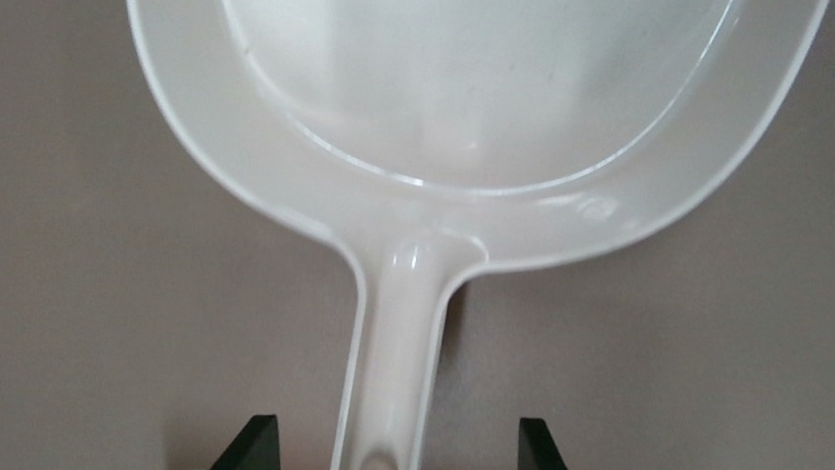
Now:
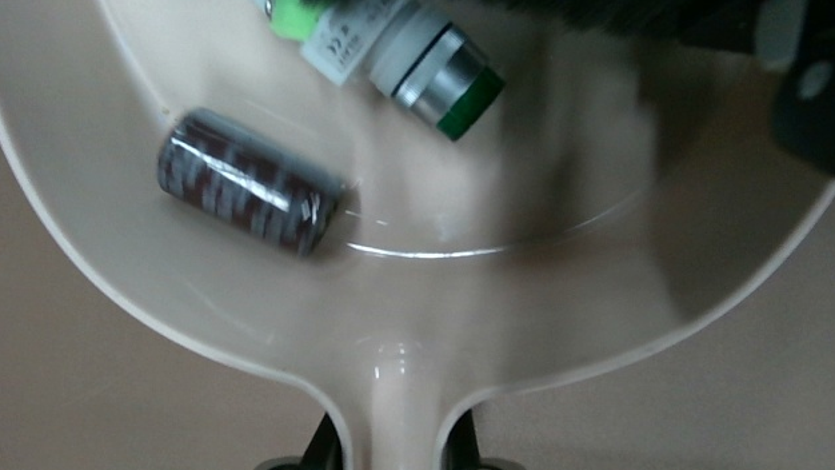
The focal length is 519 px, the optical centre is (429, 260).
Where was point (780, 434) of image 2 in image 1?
[702, 276]
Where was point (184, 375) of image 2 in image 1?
[169, 186]
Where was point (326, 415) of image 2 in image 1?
on the gripper
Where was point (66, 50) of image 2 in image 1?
out of view
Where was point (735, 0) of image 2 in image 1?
out of view
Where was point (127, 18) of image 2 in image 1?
out of view
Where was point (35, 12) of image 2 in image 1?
out of view
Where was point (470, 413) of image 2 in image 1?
on the gripper
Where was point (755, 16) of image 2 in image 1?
out of view
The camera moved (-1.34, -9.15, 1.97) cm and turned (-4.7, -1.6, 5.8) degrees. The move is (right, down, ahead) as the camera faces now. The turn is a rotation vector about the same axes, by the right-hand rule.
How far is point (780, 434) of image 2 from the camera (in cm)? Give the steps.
Same point in image 1: (702, 276)
Lens distortion: small
With the camera's turn undone = (702, 276) rotated by (4.7, 1.6, -5.8) degrees = (720, 204)
Shift in y = 204 − 434 = -230 px
Pixels from centre = 204 − 260 = -56 px
Depth = (focal length × move down − pixels from centre × move ahead) ÷ shift = (519 × (-9.15) − (-56) × 1.97) ÷ (-230) = (-4748.85 − (-110.32)) ÷ (-230) = -4638.53 ÷ (-230) = 20.2 cm
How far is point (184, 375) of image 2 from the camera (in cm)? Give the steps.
Same point in image 1: (169, 186)
Lens distortion: small
With the camera's turn undone = (169, 186) rotated by (4.7, 1.6, -5.8) degrees = (175, 169)
Shift in y = 169 − 375 = -206 px
Pixels from centre = 169 − 260 = -91 px
Depth = (focal length × move down − pixels from centre × move ahead) ÷ shift = (519 × (-9.15) − (-91) × 1.97) ÷ (-206) = (-4748.85 − (-179.27)) ÷ (-206) = -4569.58 ÷ (-206) = 22.2 cm
